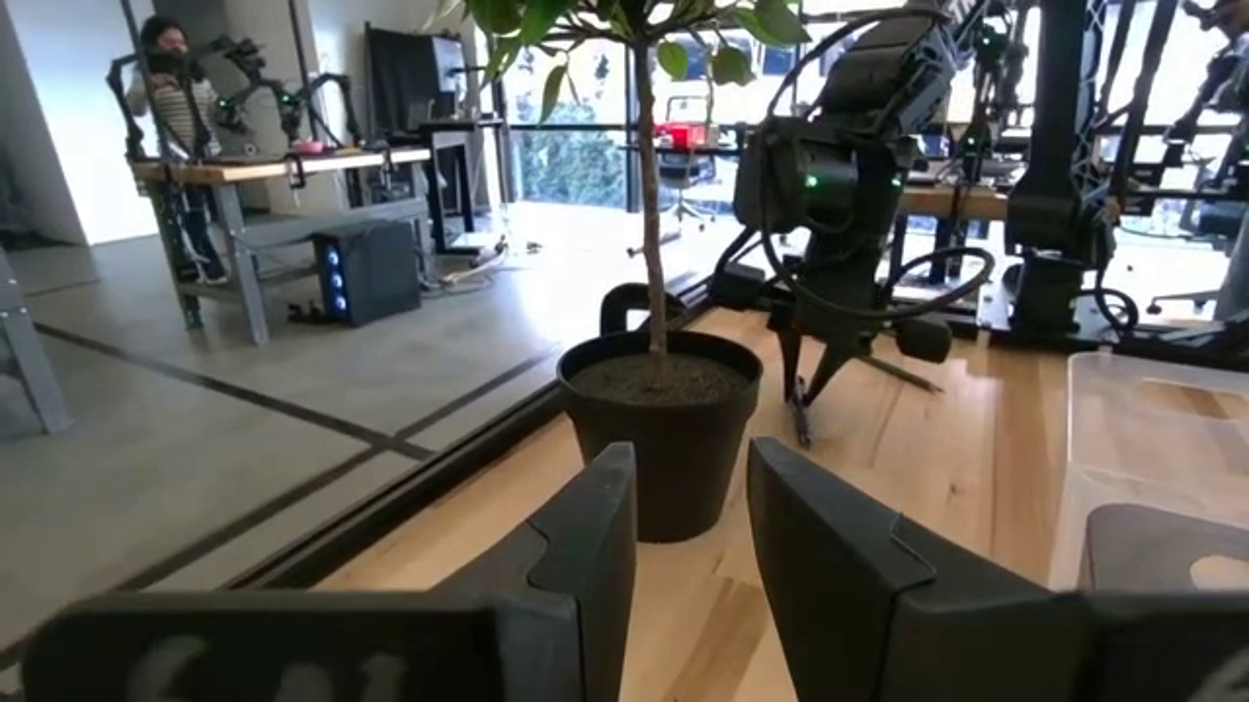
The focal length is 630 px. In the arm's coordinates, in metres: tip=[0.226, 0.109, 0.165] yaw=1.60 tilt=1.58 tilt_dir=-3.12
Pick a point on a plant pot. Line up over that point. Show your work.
Plant pot: at (684, 437)
Going straight down, the gripper lands: below the picture
Gap right in the picture: about 0.018 m
Gap up in the picture: about 0.204 m
Picture right, in the arm's axes = (cos(yaw), sin(yaw)) = (cos(1.60), sin(1.60)) = (-0.029, 1.000)
Picture up, in the arm's axes = (-sin(yaw), cos(yaw)) = (-1.000, -0.029)
Move = gap right * picture right + gap up * picture up = 0.018 * (-0.029, 1.000) + 0.204 * (-1.000, -0.029) = (-0.205, 0.012) m
Target = tip + move = (0.226, 0.109) + (-0.205, 0.012) = (0.021, 0.121) m
Distance to move = sqrt((-0.205)^2 + 0.012^2) = 0.205 m
Lined up before moving (within 0.02 m)? 0.205 >= 0.02, so no
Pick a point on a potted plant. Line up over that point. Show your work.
Potted plant: at (660, 387)
Going straight down, the gripper lands: below the picture
Gap right in the picture: about 0.007 m
Gap up in the picture: about 0.256 m
Picture right, in the arm's axes = (cos(yaw), sin(yaw)) = (cos(1.60), sin(1.60)) = (-0.029, 1.000)
Picture up, in the arm's axes = (-sin(yaw), cos(yaw)) = (-1.000, -0.029)
Move = gap right * picture right + gap up * picture up = 0.007 * (-0.029, 1.000) + 0.256 * (-1.000, -0.029) = (-0.256, 0.000) m
Target = tip + move = (0.226, 0.109) + (-0.256, 0.000) = (-0.030, 0.109) m
Distance to move = sqrt((-0.256)^2 + 0.000^2) = 0.256 m
Lined up before moving (within 0.02 m)? 0.256 >= 0.02, so no
